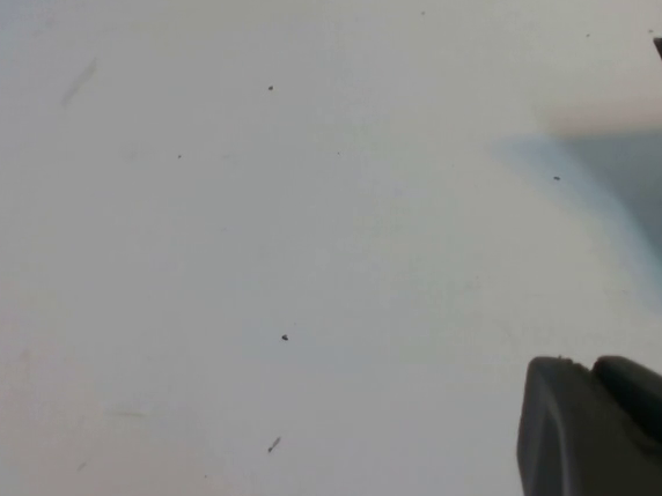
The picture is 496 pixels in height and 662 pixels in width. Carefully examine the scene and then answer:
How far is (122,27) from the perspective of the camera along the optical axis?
1.492 ft

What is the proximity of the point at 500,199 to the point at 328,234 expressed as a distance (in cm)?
8.0

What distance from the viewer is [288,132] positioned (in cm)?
37.1

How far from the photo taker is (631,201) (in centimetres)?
31.1

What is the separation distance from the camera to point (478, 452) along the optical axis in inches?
9.00

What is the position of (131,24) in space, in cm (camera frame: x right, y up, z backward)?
(-13.0, 14.5, -45.6)

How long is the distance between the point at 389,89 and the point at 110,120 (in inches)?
6.11

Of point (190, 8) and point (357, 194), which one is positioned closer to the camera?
point (357, 194)

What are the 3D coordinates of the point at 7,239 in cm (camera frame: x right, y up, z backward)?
(-15.1, 0.4, -32.6)

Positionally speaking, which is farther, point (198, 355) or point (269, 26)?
point (269, 26)

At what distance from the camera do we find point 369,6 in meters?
0.461

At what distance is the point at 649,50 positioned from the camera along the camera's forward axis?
39.4 cm

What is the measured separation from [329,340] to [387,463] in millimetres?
56

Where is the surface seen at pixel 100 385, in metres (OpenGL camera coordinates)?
(-0.088, -0.053, -0.264)

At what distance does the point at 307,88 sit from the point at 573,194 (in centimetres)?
16.1

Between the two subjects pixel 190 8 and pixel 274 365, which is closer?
pixel 274 365

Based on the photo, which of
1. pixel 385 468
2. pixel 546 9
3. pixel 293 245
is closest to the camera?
pixel 385 468

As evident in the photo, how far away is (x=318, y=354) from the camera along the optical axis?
10.44 inches

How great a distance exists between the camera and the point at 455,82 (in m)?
0.393

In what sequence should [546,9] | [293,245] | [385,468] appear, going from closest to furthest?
[385,468]
[293,245]
[546,9]

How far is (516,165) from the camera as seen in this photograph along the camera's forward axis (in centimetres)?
33.7

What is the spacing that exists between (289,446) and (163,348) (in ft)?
0.227

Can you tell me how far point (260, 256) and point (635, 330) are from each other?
15.2 centimetres
